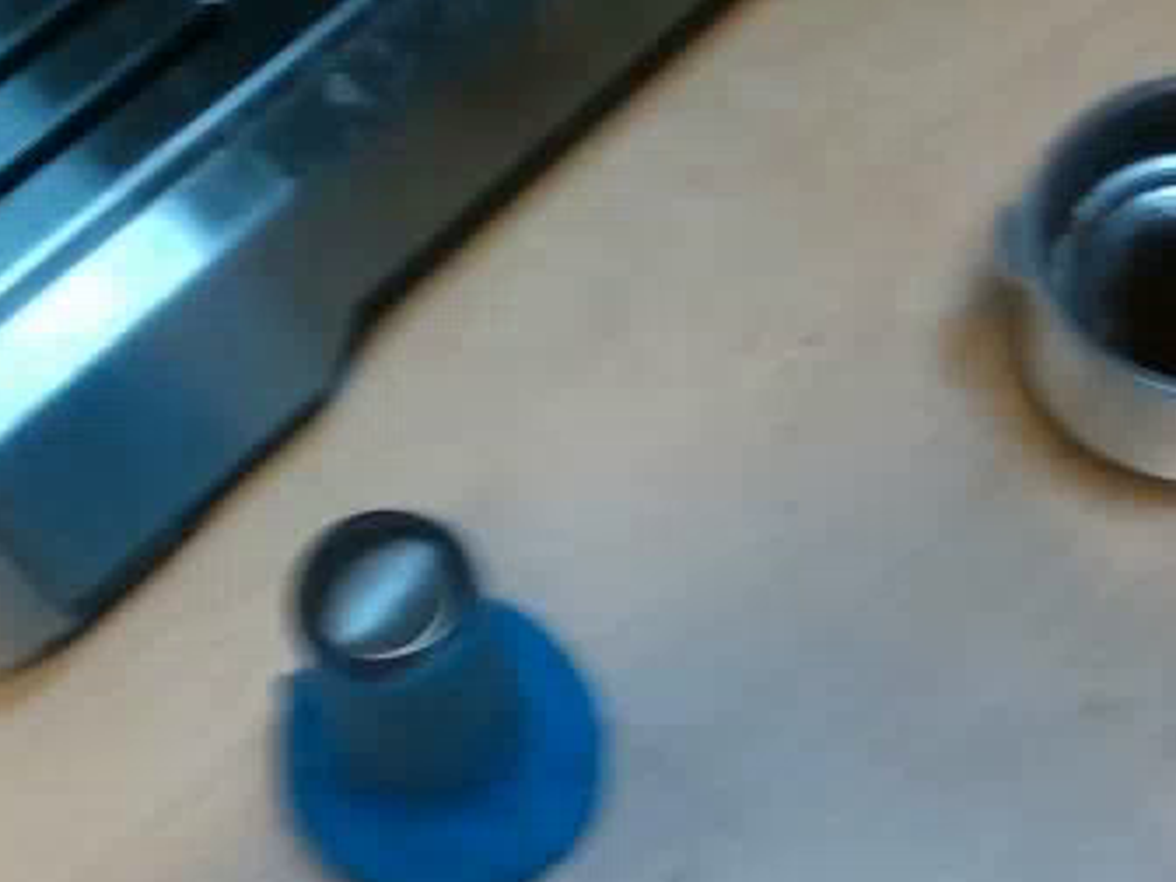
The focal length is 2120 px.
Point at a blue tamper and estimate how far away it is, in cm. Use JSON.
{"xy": [442, 722], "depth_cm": 28.6}
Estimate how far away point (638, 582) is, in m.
0.347
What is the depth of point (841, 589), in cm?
34.7
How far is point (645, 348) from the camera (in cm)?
36.4
